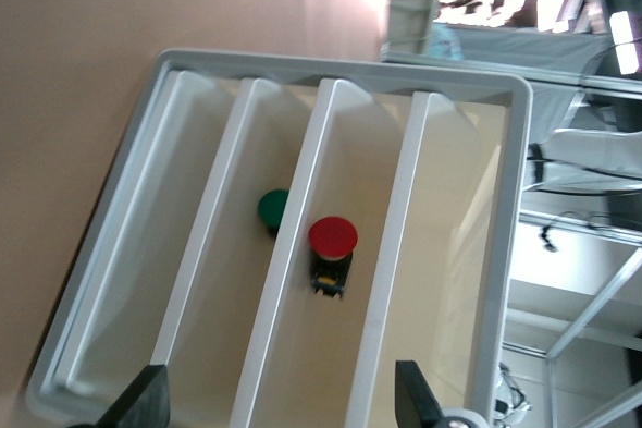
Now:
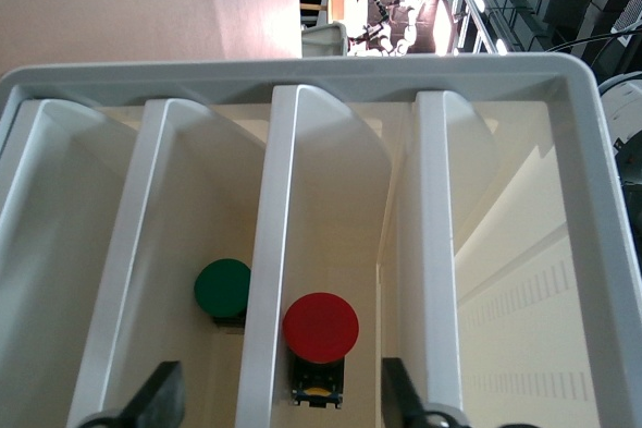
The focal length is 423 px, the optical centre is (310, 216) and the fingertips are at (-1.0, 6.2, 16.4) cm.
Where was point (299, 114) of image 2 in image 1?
[335, 100]
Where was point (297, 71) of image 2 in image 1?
[339, 69]
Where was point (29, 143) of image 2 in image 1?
[170, 101]
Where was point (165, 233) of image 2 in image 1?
[244, 165]
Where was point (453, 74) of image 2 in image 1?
[437, 82]
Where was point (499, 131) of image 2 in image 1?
[480, 123]
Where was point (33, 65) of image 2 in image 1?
[177, 48]
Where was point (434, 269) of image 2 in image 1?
[393, 216]
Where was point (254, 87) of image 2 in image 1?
[311, 76]
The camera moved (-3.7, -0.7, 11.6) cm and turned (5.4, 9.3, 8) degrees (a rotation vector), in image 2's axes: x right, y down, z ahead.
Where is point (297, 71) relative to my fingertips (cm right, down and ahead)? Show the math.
Match in image 1: (339, 69)
Lens distortion: small
Without the rotation = (339, 69) rotated by (-5.4, -9.3, -8) degrees = (253, 114)
Shift in x = 253 - 297 = -44 px
Pixels from centre = 253 - 310 = -57 px
Depth = (focal length * move right - pixels from centre * move ahead) / shift = (423 * (-3.7) - (-57) * 11.6) / (-44) = (-1565.1 - (-661.2)) / (-44) = -903.9 / (-44) = 20.5 cm
Right of the camera = (x - centre x) * depth / focal length = (297 - 310) * 20.5 / 423 = -0.6 cm
Down from the camera = (y - centre y) * depth / focal length = (71 - 216) * 20.5 / 423 = -7.0 cm
Offset = (right, down, depth) - fingertips = (-0.6, -7.0, 20.5) - (-1.0, 6.2, 16.4) = (0.4, -13.2, 4.1) cm
Between the fingers? no
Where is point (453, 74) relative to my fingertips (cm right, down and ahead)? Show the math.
Match in image 1: (437, 82)
Lens distortion: small
Without the rotation = (437, 82) rotated by (-5.4, -9.3, -8) degrees = (347, 117)
Shift in x = 347 - 453 = -106 px
Pixels from centre = 347 - 310 = 37 px
Depth = (focal length * move right - pixels from centre * move ahead) / shift = (423 * (-3.7) - 37 * 11.6) / (-106) = (-1565.1 - 429.2) / (-106) = -1994.3 / (-106) = 18.8 cm
Right of the camera = (x - centre x) * depth / focal length = (453 - 310) * 18.8 / 423 = 6.4 cm
Down from the camera = (y - centre y) * depth / focal length = (74 - 216) * 18.8 / 423 = -6.3 cm
Offset = (right, down, depth) - fingertips = (6.4, -6.3, 18.8) - (-1.0, 6.2, 16.4) = (7.4, -12.5, 2.4) cm
Between the fingers? no
